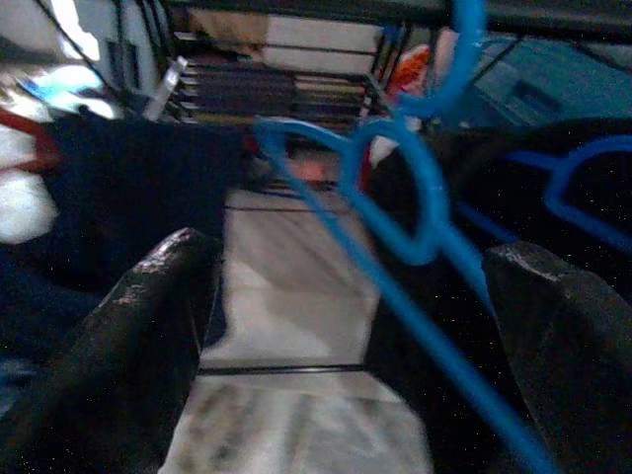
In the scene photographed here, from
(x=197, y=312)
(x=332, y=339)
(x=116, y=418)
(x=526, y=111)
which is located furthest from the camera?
(x=332, y=339)

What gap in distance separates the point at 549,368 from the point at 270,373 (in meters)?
0.855

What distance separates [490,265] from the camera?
3.76 inches

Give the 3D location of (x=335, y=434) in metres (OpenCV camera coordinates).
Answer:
(0.037, 0.401, 0.790)

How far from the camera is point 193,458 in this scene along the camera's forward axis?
2.395ft

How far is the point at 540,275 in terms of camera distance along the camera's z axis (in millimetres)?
78

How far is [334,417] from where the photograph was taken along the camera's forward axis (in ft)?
2.677

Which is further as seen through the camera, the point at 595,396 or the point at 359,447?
the point at 359,447

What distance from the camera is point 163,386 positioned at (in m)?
0.068

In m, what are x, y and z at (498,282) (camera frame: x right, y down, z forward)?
(0.042, 0.011, 0.092)

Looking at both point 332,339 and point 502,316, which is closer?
point 502,316

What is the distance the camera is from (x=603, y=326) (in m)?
0.063

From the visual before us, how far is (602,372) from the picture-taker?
6.1cm

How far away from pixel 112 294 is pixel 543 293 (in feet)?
0.260

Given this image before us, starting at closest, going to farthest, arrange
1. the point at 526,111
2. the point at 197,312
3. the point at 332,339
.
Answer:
the point at 197,312, the point at 526,111, the point at 332,339

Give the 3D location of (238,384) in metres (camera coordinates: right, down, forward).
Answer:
(-0.166, 0.321, 0.844)

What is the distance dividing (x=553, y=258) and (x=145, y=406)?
3.26 inches

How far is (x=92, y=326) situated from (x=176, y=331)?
0.54 inches

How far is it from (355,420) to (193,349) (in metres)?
0.826

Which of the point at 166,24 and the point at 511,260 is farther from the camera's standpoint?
the point at 166,24

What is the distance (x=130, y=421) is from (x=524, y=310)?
7.6 centimetres

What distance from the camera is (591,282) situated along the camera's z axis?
0.073m

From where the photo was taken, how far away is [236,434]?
771 millimetres
